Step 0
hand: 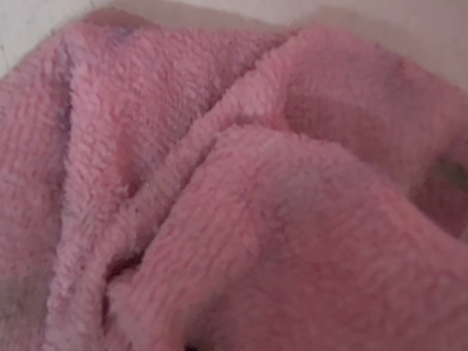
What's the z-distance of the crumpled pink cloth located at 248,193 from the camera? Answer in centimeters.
8.6
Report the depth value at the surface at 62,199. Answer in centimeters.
8.6
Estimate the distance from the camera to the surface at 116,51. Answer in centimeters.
8.6
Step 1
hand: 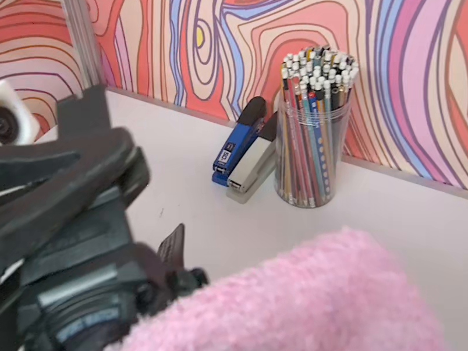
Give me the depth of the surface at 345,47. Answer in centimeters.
56.3
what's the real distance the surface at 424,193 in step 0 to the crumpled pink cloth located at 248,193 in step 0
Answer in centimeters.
5.3
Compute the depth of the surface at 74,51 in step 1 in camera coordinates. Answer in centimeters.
75.7
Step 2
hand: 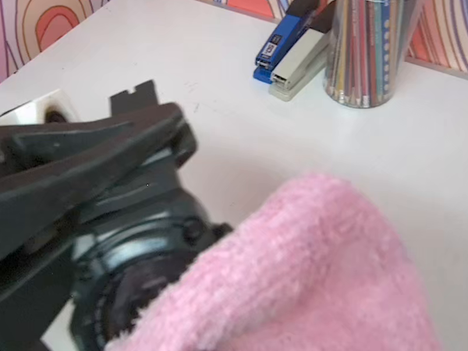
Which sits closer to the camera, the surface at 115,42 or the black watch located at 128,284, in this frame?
black watch located at 128,284
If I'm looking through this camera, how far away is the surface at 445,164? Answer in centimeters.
45.5
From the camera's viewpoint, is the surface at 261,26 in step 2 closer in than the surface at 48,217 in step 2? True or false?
False.
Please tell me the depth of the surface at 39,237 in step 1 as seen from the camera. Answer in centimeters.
10.2
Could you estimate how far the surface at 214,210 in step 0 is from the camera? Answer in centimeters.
8.3
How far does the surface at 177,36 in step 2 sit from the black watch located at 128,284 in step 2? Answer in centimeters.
57.3
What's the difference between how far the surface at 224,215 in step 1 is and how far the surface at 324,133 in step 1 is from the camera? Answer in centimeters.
7.6
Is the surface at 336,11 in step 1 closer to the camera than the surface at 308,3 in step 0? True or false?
False.
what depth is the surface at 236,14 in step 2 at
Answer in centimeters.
64.8
